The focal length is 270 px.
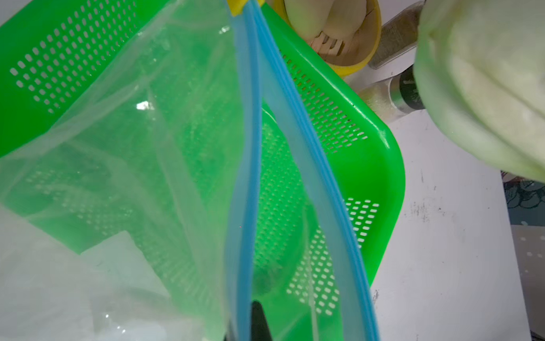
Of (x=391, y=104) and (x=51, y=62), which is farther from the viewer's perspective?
(x=391, y=104)

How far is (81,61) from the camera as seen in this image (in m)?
0.235

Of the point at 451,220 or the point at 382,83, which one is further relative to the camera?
the point at 451,220

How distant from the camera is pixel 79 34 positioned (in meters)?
0.218

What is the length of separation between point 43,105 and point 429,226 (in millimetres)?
555

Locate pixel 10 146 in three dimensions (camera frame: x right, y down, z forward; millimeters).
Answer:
(-204, -17, 185)

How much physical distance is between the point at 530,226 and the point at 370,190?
1.681 ft

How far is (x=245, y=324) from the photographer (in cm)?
7.9

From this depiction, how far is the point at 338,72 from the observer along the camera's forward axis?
352mm

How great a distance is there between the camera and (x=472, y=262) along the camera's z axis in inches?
20.34

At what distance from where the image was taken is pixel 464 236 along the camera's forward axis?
0.516 m

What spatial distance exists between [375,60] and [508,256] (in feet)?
1.445

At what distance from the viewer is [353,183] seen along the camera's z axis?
1.168 feet

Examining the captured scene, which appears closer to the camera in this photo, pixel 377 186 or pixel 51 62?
pixel 51 62

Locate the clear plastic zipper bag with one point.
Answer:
(120, 163)

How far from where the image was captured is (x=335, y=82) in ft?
0.971

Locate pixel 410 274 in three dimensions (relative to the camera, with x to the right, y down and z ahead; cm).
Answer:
(21.3, 15.2, 44.9)

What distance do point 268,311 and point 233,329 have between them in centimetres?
25.9
